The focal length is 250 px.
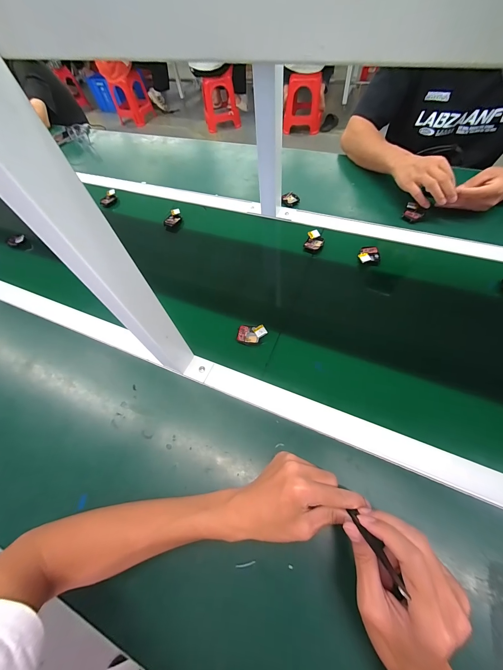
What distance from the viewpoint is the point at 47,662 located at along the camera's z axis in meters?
0.74

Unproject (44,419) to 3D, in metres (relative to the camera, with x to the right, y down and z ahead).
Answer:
(-0.341, 0.140, 0.413)

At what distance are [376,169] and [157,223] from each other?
56.5cm

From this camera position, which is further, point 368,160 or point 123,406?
point 368,160

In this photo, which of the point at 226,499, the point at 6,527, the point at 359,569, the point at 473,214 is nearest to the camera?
the point at 359,569

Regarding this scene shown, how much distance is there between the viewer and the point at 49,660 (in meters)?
0.74

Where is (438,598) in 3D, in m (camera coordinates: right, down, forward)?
(0.151, 0.214, 0.203)

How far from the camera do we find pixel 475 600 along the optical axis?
0.27 m

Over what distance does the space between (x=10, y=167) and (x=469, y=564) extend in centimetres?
54.3

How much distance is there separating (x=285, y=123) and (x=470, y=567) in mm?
2919

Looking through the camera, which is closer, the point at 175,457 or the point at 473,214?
the point at 175,457

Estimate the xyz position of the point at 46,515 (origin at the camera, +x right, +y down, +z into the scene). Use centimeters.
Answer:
(-27.7, 24.5, 33.9)

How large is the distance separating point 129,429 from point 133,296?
22.6 cm

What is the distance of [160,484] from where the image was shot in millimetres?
349

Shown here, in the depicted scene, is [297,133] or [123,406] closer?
[123,406]

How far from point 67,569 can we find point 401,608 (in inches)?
12.71

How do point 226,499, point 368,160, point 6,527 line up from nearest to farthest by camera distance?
point 226,499 → point 6,527 → point 368,160

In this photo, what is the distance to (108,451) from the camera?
1.229 feet

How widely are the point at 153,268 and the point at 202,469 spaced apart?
1.713 feet

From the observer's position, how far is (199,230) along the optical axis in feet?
2.20

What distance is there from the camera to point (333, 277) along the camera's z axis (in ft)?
2.84

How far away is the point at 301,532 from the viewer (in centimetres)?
26.7

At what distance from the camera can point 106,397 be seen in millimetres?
420
